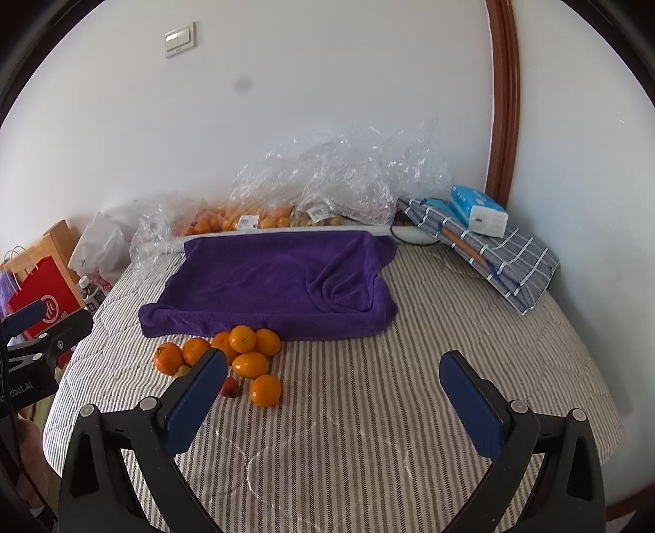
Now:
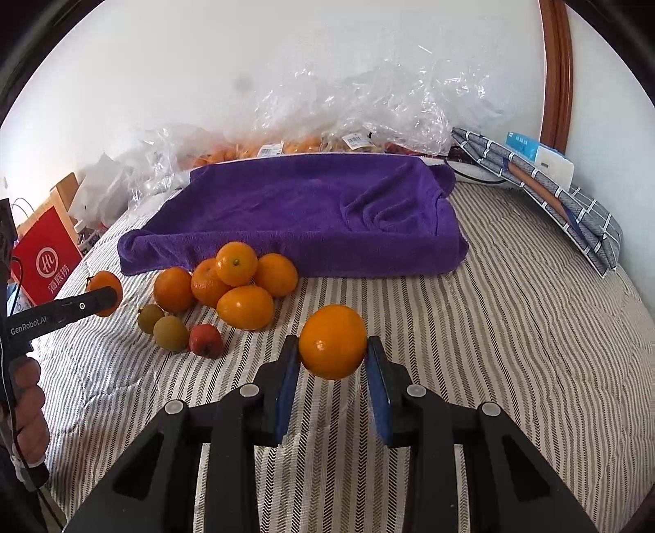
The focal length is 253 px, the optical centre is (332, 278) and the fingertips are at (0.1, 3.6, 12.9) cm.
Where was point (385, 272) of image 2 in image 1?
[336, 336]
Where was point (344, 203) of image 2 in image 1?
[309, 280]
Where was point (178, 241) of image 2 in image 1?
[193, 316]
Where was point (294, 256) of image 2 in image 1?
[277, 328]
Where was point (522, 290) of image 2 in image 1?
[436, 339]
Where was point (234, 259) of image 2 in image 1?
[243, 339]
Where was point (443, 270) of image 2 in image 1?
[376, 332]
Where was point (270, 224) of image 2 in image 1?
[256, 299]
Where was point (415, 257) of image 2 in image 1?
[355, 327]
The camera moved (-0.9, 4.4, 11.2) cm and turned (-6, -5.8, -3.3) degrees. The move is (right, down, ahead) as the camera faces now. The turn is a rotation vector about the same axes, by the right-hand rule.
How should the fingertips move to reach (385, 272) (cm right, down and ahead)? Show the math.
Same point in image 1: (336, 336)
Lens distortion: small
Without the rotation = (336, 336) rotated by (6, 5.8, 3.3) degrees = (359, 310)
Shift in y = 310 - 272 = 38 px
Pixels from centre = 310 - 278 = 32 px
Depth = (focal length * move down - pixels from centre * move ahead) / shift = (253 * 4.4 - 32 * 11.2) / 38 = (1113.2 - 358.4) / 38 = 754.8 / 38 = 19.9 cm
Right of the camera = (x - centre x) * depth / focal length = (385 - 332) * 19.9 / 253 = 4.2 cm
Down from the camera = (y - centre y) * depth / focal length = (272 - 278) * 19.9 / 253 = -0.5 cm
From the fingertips = (right, down, depth) - fingertips = (4.2, -0.5, 19.9) - (0.1, 3.6, 12.9) = (4.1, -4.1, 7.0) cm
Would closing now pinch that exact spot? no
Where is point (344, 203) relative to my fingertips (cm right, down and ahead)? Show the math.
Same point in image 1: (309, 280)
Lens distortion: small
Without the rotation = (309, 280) rotated by (6, 5.8, 3.3) degrees = (335, 253)
Shift in y = 253 - 203 = 50 px
Pixels from centre = 253 - 278 = -25 px
Depth = (focal length * move down - pixels from centre * move ahead) / shift = (253 * 4.4 - (-25) * 11.2) / 50 = (1113.2 - (-280)) / 50 = 1393.2 / 50 = 27.9 cm
Right of the camera ≈ 1.3 cm
Down from the camera ≈ -8.6 cm
From the fingertips = (right, down, depth) - fingertips = (1.3, -8.6, 27.9) - (0.1, 3.6, 12.9) = (1.2, -12.2, 15.0) cm
Would closing now pinch that exact spot? no
